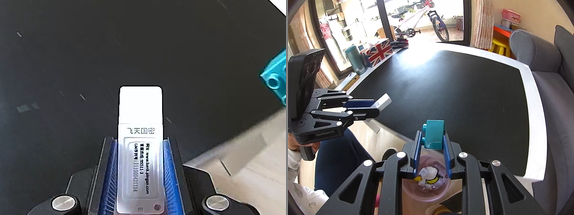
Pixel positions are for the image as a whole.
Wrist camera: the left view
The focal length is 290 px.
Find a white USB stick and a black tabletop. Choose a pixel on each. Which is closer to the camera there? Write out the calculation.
White USB stick: at (141, 134), depth ≈ 12.3 cm
Black tabletop: at (24, 49), depth ≈ 27.9 cm
Comparison: 12.3 < 27.9
Closer: white USB stick
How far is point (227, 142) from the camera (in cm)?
24.6
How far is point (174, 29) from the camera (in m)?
0.326
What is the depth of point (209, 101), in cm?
27.1
